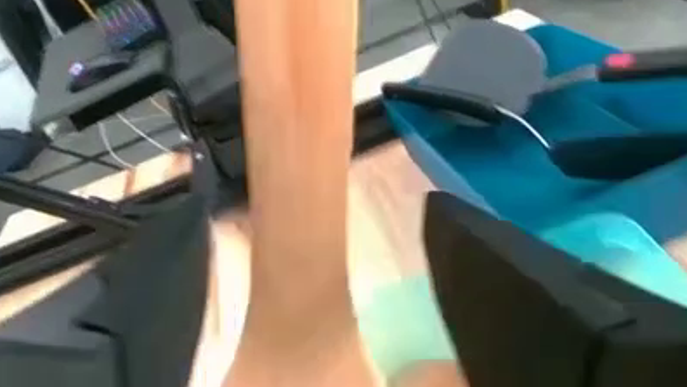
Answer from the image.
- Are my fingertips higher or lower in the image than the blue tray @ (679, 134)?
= Lower
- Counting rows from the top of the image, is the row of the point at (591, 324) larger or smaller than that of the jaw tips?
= Larger
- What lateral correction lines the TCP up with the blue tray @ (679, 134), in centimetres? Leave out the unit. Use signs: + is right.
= +25.2
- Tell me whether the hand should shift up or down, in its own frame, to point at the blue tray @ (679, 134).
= down
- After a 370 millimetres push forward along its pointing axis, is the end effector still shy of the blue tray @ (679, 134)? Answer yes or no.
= No
